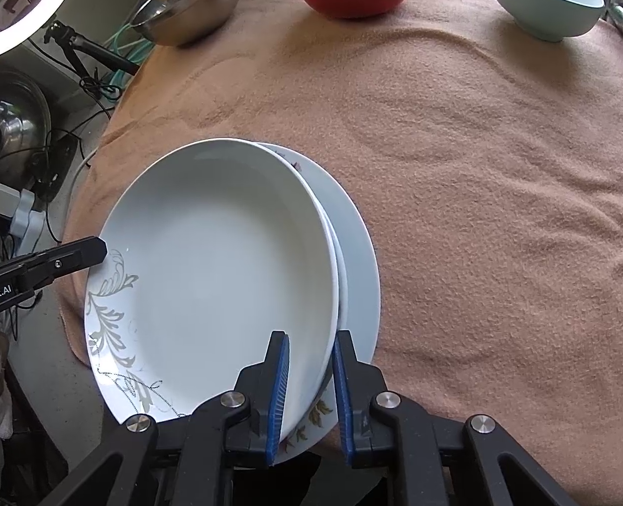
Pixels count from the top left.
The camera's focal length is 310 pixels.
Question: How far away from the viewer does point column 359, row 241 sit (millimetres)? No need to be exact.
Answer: 144

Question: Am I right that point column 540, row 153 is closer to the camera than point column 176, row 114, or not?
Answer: Yep

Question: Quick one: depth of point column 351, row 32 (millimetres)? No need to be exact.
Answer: 217

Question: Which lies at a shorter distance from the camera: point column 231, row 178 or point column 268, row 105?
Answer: point column 231, row 178

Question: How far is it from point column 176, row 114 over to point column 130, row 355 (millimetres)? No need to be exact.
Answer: 225

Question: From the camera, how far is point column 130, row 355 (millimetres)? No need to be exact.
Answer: 169

